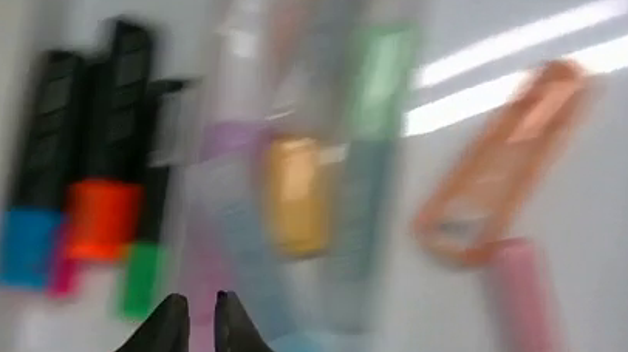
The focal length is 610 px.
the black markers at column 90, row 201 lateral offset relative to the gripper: Left by 5 centimetres.
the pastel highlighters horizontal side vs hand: Right.
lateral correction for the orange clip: Right by 11 centimetres.
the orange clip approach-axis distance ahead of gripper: 8 centimetres.
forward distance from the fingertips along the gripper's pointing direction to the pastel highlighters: 11 centimetres.
